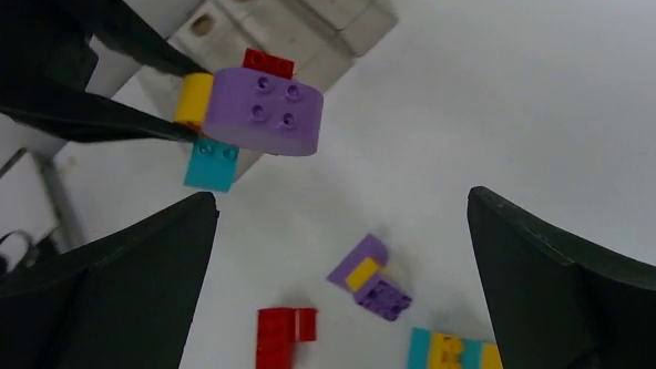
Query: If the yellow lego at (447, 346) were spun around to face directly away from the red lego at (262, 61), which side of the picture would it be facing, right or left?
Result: Right.
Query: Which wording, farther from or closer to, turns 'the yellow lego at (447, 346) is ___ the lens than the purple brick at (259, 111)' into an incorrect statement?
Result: Closer to.
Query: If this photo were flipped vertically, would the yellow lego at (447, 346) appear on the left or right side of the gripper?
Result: Right.
